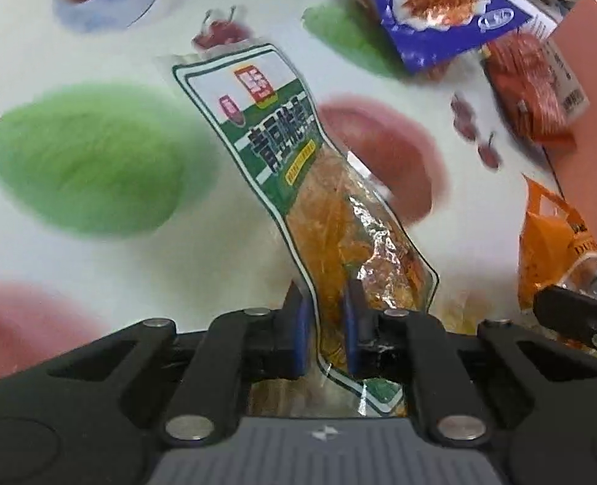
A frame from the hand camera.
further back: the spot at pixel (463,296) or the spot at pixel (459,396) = spot at pixel (463,296)
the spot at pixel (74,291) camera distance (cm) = 16
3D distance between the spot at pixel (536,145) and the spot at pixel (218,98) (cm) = 31
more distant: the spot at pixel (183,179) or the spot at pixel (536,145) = spot at pixel (536,145)
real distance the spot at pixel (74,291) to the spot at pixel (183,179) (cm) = 7
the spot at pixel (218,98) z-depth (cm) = 13
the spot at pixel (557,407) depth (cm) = 6
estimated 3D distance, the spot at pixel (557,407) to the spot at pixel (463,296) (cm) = 17
